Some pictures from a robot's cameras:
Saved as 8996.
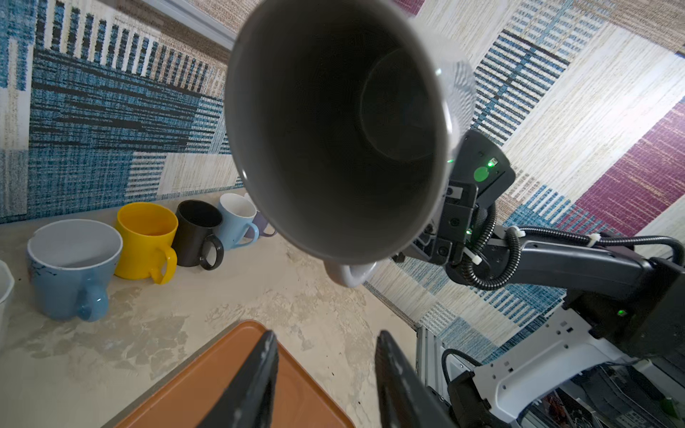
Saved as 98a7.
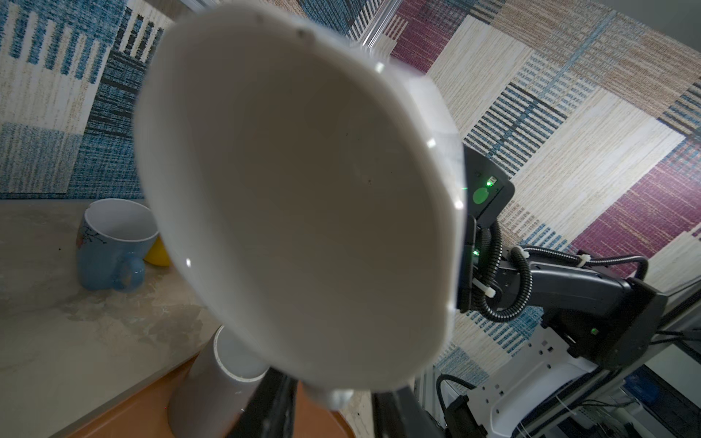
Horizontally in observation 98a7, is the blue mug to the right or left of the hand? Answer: left
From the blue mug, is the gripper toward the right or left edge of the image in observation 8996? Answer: right
